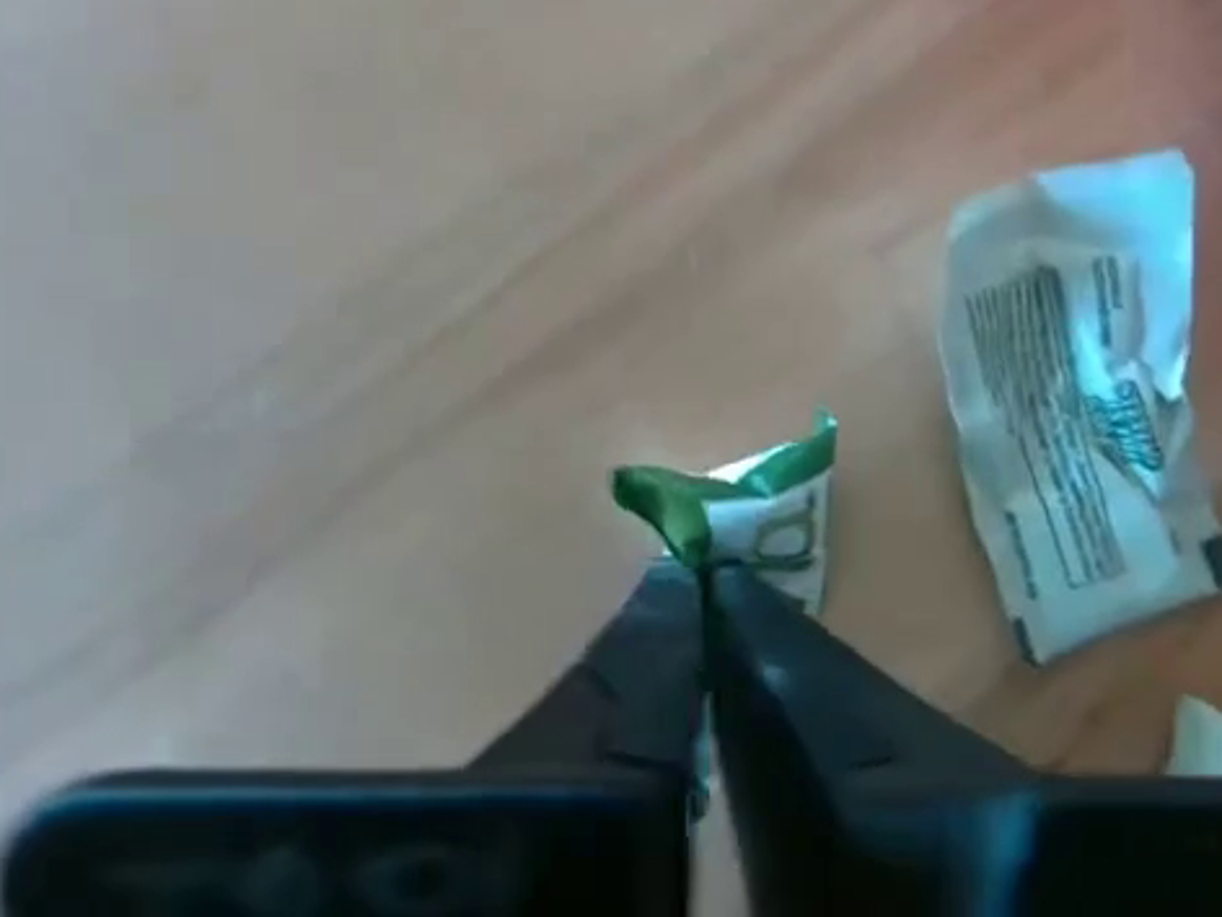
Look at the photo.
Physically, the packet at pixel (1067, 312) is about 6 cm in length.
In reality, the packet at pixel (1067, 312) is 3 cm wide.
